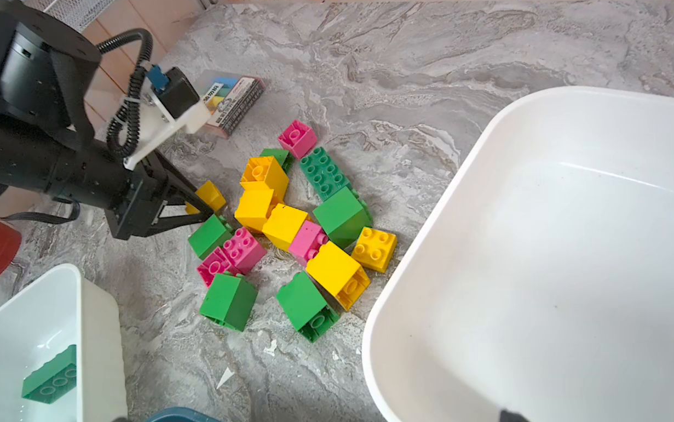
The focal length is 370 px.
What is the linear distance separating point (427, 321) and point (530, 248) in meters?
0.09

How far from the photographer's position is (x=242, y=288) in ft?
1.07

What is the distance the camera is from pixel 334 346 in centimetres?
29.8

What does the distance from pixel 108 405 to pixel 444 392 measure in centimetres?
28.4

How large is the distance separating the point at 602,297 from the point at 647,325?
0.03 metres

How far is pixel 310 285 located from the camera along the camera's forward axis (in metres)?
0.30

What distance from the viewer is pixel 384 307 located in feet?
0.76

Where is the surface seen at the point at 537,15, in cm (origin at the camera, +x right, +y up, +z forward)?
(21.1, 19.3, 41.4)

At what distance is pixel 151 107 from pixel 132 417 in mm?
269

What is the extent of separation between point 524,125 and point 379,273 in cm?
15.4

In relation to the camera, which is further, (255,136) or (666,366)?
(255,136)

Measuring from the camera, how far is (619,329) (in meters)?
0.24

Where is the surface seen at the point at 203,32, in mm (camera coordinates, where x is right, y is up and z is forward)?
(-266, 328, 719)

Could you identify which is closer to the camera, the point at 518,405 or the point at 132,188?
the point at 518,405

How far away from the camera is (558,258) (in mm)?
272

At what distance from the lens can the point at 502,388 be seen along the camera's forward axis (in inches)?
9.49

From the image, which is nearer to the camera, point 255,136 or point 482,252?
point 482,252

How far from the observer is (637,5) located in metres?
0.37

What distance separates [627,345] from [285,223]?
260 millimetres

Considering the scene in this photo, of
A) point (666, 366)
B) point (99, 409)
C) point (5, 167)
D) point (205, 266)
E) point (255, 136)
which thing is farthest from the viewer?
point (255, 136)

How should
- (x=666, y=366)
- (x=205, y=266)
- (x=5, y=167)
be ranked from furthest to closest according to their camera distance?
(x=205, y=266) > (x=5, y=167) > (x=666, y=366)

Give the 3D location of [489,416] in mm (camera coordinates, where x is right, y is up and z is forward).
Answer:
(95, -122, 235)

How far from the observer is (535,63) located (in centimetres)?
38.0
